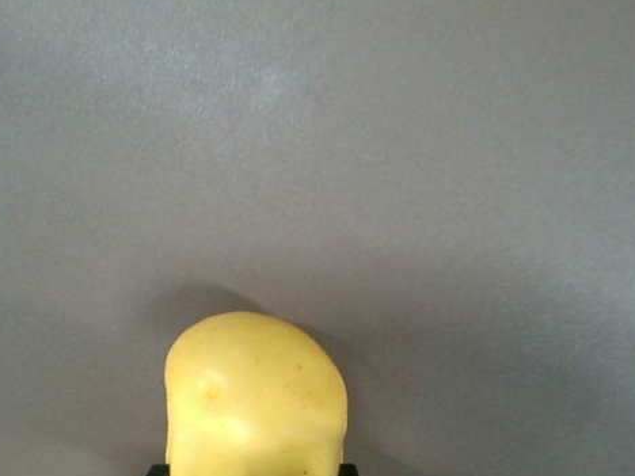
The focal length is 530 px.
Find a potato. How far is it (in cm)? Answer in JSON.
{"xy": [257, 392], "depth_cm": 13.6}
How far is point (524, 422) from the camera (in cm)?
15.7
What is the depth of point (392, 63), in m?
0.14
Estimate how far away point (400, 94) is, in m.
0.14
